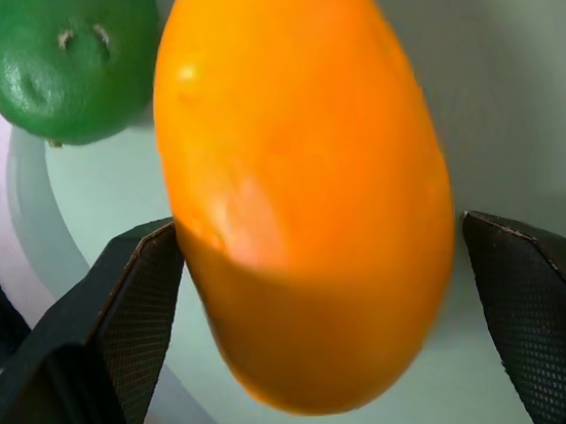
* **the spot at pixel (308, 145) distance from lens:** 6.6cm.
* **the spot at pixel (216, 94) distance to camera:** 7.1cm.
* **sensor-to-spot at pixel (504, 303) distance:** 8.0cm.
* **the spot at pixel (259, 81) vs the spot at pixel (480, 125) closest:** The spot at pixel (259, 81).
